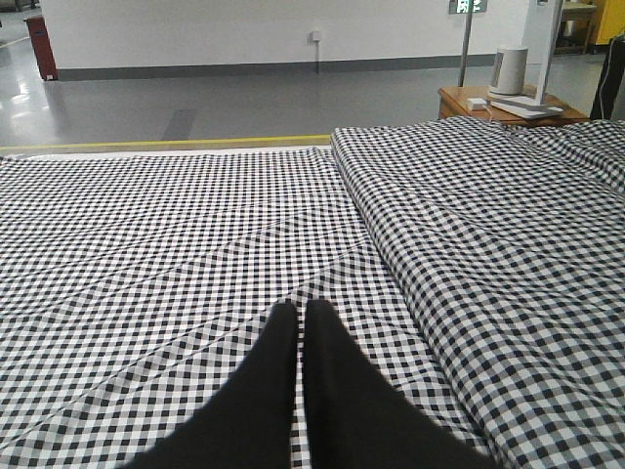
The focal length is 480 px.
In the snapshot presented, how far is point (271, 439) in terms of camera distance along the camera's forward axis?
64 millimetres

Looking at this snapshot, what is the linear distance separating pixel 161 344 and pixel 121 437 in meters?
0.159

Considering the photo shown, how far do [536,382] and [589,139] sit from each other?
1056 millimetres

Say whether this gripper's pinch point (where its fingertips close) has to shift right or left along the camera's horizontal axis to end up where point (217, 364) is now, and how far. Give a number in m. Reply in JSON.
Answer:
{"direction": "left", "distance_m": 0.123}

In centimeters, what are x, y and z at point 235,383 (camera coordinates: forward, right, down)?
(7.8, -1.1, 2.7)

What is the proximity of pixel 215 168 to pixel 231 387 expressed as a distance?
1306 millimetres

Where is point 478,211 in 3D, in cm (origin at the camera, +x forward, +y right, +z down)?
(92.7, 33.6, -0.5)

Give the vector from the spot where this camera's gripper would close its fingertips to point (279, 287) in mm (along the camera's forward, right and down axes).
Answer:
(740, -40, 101)

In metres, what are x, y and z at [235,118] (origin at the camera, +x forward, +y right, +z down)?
(3.447, -0.475, -0.683)

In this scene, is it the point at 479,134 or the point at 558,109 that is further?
the point at 558,109

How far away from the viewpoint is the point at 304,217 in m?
1.085

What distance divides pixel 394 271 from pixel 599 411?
0.391 m

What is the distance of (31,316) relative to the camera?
812mm

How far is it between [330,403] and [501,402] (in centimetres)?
55.6

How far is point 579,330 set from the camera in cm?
61.4

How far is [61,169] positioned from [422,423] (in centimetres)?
148.9

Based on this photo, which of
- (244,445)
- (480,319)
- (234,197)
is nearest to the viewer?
(244,445)

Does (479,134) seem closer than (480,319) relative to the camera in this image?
No

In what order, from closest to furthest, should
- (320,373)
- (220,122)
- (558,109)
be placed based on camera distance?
(320,373)
(558,109)
(220,122)

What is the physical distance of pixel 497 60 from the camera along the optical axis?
1.870 m

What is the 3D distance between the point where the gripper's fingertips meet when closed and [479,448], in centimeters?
53.8

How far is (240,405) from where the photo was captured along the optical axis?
0.239 feet

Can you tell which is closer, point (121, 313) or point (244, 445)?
point (244, 445)

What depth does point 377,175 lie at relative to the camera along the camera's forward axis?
110.5 cm

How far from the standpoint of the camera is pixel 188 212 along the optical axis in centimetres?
112.4

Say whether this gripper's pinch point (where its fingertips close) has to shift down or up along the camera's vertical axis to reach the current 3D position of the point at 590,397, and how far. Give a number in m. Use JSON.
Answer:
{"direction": "down", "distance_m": 0.170}

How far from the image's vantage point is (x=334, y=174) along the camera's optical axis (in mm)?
1289
